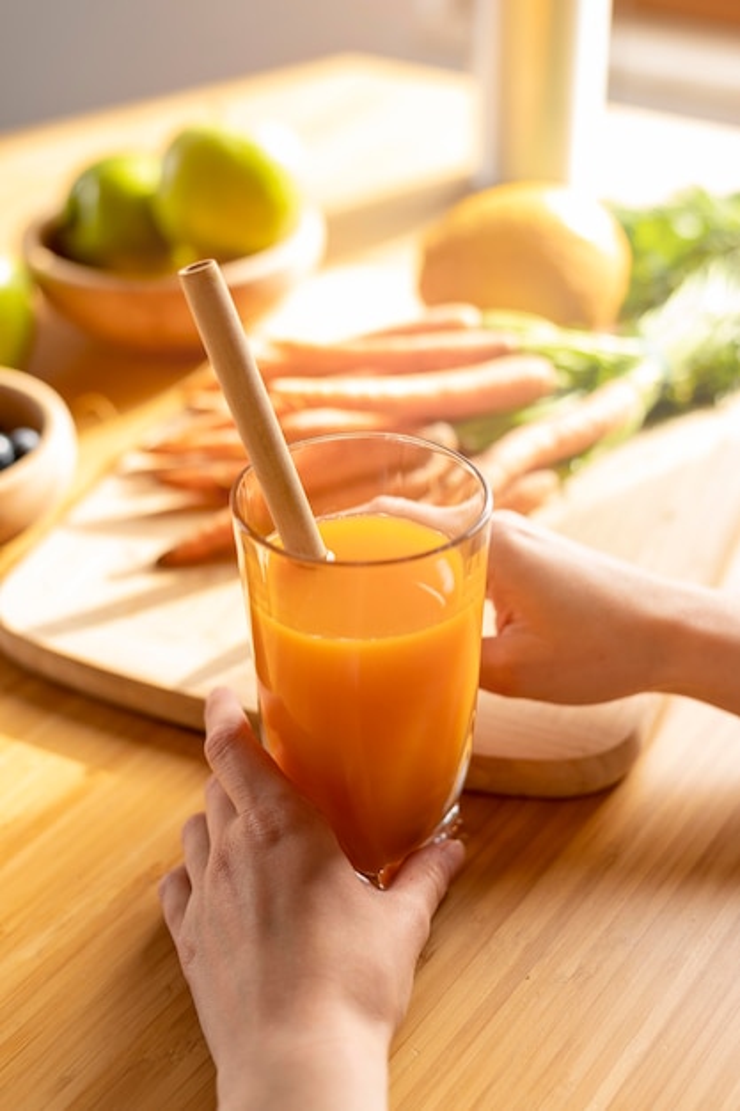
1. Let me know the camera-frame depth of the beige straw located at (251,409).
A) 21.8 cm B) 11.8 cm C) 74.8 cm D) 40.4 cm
C) 74.8 cm
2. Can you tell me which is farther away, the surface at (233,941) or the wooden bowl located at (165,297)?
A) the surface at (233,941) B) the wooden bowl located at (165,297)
B) the wooden bowl located at (165,297)
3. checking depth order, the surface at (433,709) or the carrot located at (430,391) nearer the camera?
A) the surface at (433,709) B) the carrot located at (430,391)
A) the surface at (433,709)
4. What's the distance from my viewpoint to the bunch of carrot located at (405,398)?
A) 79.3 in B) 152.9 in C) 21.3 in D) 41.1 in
D) 41.1 in
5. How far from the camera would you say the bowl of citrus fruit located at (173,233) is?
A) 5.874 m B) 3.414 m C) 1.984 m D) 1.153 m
D) 1.153 m
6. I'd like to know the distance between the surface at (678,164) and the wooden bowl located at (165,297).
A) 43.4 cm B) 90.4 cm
A) 43.4 cm
